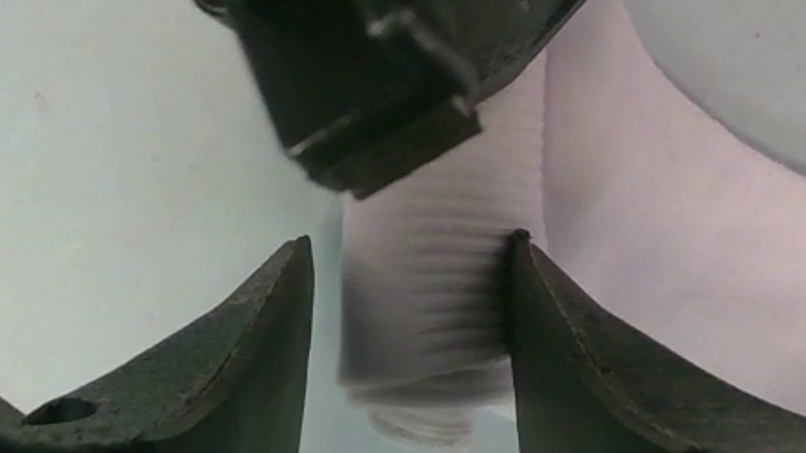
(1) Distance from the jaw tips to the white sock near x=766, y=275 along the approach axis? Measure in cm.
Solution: 1.7 centimeters
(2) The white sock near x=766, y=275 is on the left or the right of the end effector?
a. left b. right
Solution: b
